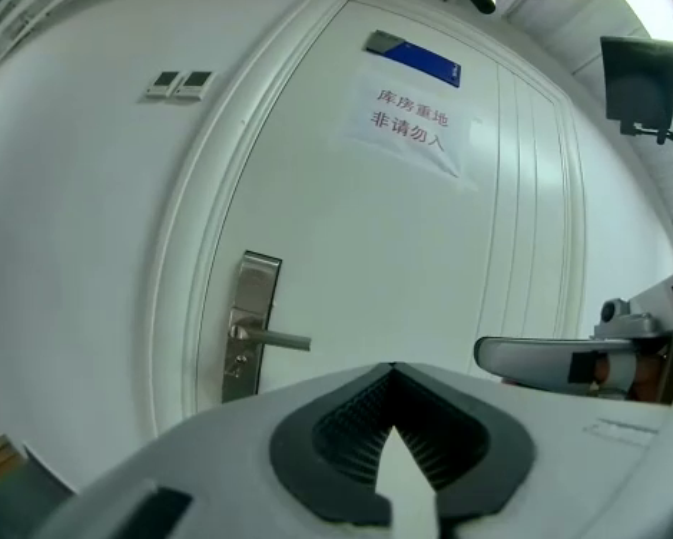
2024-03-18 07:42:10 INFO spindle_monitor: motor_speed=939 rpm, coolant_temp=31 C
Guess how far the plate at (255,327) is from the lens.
Looks like 390 mm.
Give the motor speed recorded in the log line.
939 rpm
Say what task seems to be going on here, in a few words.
Approaching a closed door, perhaps to open it
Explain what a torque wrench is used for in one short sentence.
A torque wrench is used to tighten bolts or nuts to a specific torque.
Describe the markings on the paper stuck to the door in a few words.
Two lines of red Chinese characters
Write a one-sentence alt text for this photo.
A wide-angle view from a gripper facing a closed white door with a metal handle, a paper notice and a blue sign.
